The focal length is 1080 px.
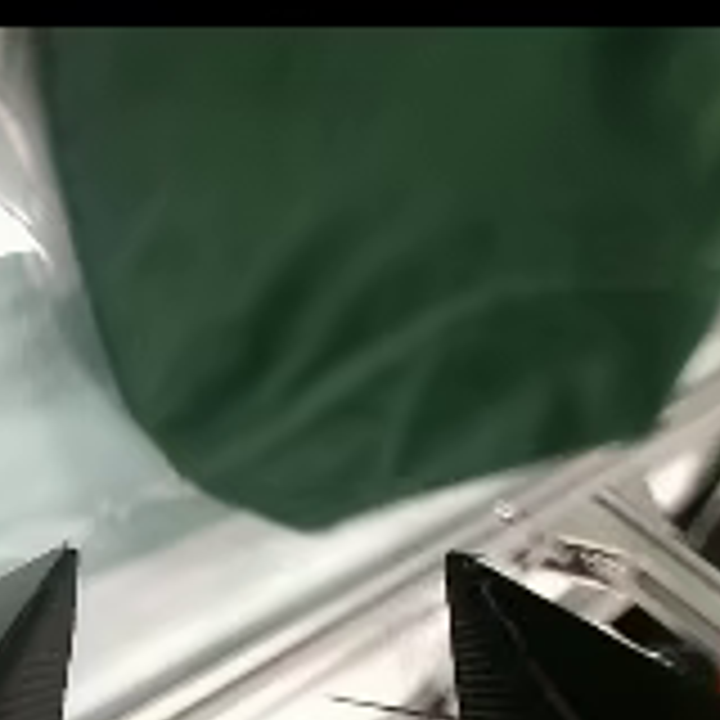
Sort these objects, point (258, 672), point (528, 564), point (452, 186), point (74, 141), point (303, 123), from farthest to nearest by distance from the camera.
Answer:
point (528, 564)
point (258, 672)
point (452, 186)
point (303, 123)
point (74, 141)

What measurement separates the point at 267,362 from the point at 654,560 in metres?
0.213

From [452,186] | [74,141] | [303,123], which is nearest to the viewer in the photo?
[74,141]

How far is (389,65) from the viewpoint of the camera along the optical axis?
19.1 cm

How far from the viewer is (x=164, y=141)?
6.30 inches

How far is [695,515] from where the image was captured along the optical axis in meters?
0.606

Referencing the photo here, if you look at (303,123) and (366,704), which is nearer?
(303,123)

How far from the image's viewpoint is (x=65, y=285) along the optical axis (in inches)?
6.39

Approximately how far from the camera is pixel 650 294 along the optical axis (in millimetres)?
361

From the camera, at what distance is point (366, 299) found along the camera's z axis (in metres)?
0.231

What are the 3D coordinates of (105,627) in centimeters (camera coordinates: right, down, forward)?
(-5.6, 5.9, 23.2)

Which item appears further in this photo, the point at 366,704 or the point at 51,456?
the point at 366,704

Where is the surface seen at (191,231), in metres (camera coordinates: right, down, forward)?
(-0.027, -0.021, 0.176)

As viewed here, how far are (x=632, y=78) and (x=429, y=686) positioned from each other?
0.282m

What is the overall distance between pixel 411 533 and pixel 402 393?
75 millimetres

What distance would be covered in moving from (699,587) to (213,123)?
273 mm

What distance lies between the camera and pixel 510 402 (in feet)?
1.074

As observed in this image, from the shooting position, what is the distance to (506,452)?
351 mm

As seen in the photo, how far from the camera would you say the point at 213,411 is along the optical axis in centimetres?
21.3

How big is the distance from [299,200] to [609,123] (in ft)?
0.346

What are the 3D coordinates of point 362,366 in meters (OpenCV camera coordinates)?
(0.000, 0.002, 0.247)

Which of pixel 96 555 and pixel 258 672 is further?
pixel 258 672
